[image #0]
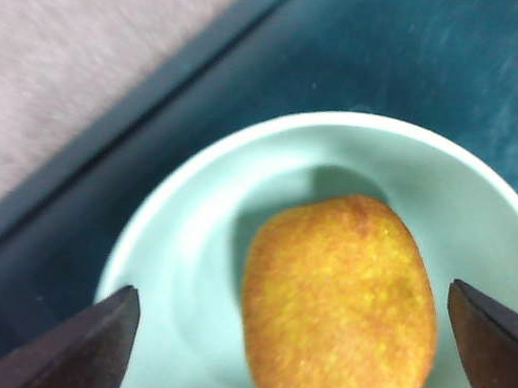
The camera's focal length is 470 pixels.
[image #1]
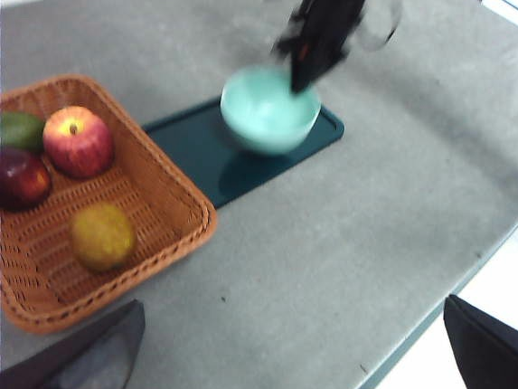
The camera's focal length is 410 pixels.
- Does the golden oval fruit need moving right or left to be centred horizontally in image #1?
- Right
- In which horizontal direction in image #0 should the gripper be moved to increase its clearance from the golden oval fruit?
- Left
